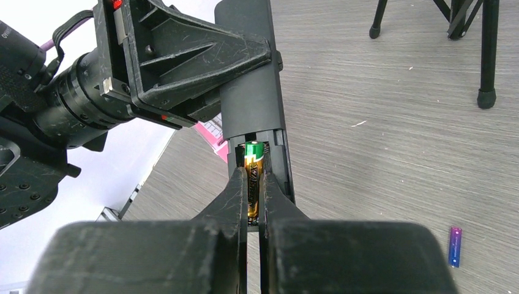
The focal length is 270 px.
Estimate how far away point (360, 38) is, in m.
0.508
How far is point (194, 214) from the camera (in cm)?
52.0
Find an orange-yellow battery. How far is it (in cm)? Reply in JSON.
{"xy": [253, 154], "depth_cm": 13.8}
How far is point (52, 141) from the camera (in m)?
0.219
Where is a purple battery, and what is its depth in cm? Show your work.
Location: (455, 246)
Edges: (453, 267), (456, 227)
Size in the image = √((456 − 453)² + (267 − 227)²) = 40 px
Real size ≈ 4.4 cm
Depth = focal length × real size / size in the image = 270 × 4.4 / 40 = 29.7 cm
